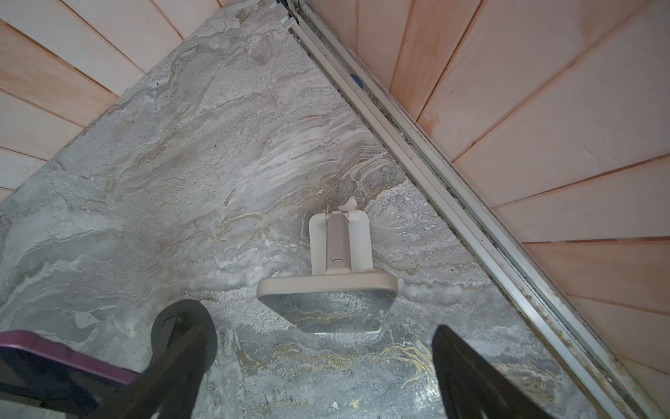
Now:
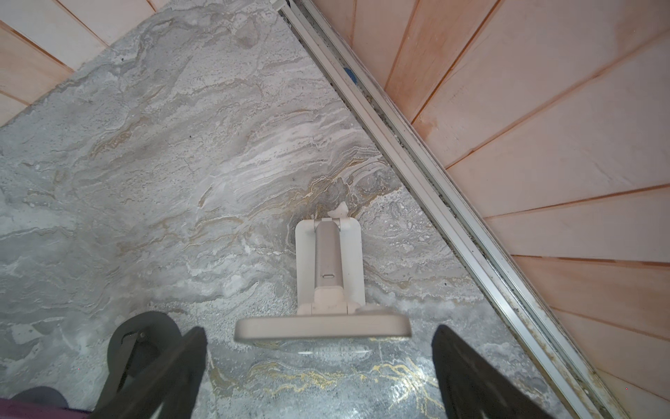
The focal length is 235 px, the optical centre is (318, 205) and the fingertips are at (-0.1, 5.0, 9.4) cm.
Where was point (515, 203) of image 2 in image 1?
[518, 190]
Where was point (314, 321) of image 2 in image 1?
[319, 279]
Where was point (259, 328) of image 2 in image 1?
[275, 286]
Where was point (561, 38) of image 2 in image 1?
[536, 34]
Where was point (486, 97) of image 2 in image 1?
[480, 92]
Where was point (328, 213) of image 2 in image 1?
[338, 207]
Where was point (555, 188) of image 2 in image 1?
[551, 172]
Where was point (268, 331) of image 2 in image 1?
[283, 289]
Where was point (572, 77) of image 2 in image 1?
[551, 67]
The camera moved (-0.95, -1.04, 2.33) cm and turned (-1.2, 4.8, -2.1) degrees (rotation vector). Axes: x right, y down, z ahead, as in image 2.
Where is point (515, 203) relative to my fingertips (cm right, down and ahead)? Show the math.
In image 1: (518, 190)
Lens distortion: small
With the camera's turn undone = (518, 190) rotated by (1.2, -4.8, 2.1) degrees = (487, 193)
Parallax in x = 487 - 515 = -28 px
Pixels from centre = 487 - 318 = 169 px
Depth = (focal length · move right - pixels from centre · move ahead) / parallax = (235 · (-0.95) - 169 · 2.33) / (-28) = (-223.25 - 393.77) / (-28) = -617.02 / (-28) = 22.0 cm
Right of the camera ≈ 18.6 cm
Down from the camera ≈ -0.2 cm
Offset = (right, down, depth) - fingertips = (18.6, -0.2, 22.0) - (-0.1, 5.0, 9.4) = (18.7, -5.2, 12.6) cm
Between the fingers? no
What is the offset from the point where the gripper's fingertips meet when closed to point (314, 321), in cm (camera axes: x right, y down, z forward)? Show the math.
In image 1: (319, 279)
Lens distortion: small
With the camera's turn undone = (319, 279) rotated by (1.2, -4.8, 2.1) degrees = (297, 274)
Parallax in y = 274 - 321 = -47 px
Pixels from centre = 274 - 205 = 69 px
Depth = (focal length · move down - pixels from centre · move ahead) / parallax = (235 · (-1.04) - 69 · 2.33) / (-47) = (-244.4 - 160.77) / (-47) = -405.17 / (-47) = 8.6 cm
Right of the camera ≈ -0.2 cm
Down from the camera ≈ 4.0 cm
Offset = (right, down, depth) - fingertips = (-0.2, 4.0, 8.6) - (-0.1, 5.0, 9.4) = (-0.1, -1.0, -0.8) cm
Between the fingers? maybe
